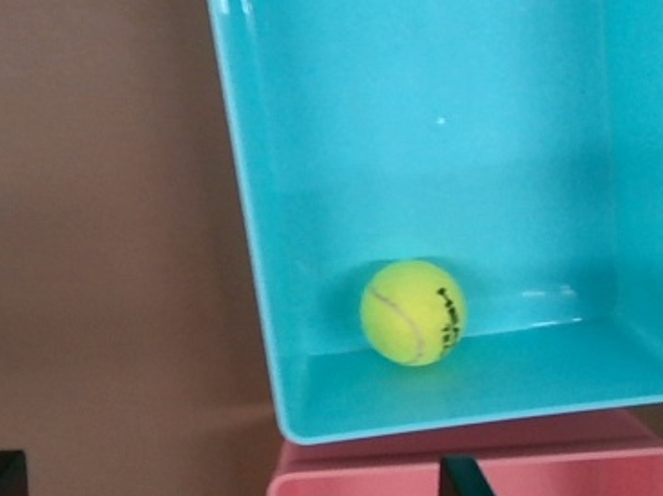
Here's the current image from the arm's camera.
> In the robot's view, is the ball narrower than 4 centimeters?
no
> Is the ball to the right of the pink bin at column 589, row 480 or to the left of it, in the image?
left
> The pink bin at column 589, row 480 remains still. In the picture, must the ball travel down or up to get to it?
down
